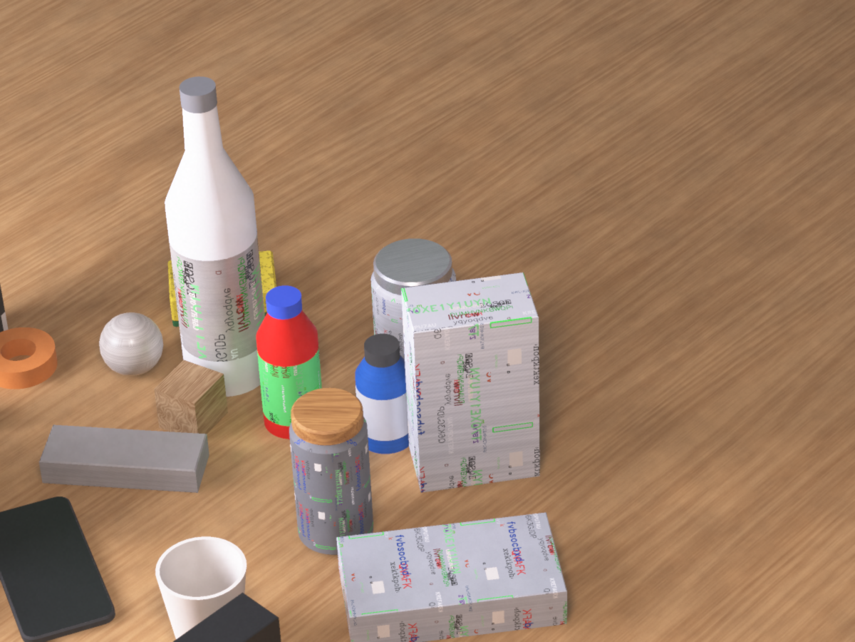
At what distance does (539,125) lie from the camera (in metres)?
2.553

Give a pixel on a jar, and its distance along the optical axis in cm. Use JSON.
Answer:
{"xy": [330, 468], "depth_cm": 199.4}

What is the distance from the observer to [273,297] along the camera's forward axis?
211.4 cm

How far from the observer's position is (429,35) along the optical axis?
2.697 m

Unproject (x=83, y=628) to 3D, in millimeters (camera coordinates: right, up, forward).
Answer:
(-274, -245, 1997)

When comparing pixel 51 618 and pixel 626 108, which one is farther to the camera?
pixel 626 108

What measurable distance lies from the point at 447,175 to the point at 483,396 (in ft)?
1.550

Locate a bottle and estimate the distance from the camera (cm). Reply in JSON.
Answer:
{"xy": [383, 394], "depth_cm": 211.7}

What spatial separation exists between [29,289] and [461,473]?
50.0cm

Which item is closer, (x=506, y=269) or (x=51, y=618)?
(x=51, y=618)

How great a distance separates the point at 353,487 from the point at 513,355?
16.9 cm

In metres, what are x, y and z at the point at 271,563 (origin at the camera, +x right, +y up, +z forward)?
(-0.128, -0.198, 2.055)

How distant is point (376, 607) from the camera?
1.957 m

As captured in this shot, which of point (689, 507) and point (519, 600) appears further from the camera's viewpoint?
point (689, 507)

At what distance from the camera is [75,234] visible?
2429mm

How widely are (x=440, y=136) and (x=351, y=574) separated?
0.681 m

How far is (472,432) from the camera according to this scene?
6.842 ft

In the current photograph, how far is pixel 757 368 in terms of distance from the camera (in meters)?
2.233

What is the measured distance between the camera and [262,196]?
2469 mm
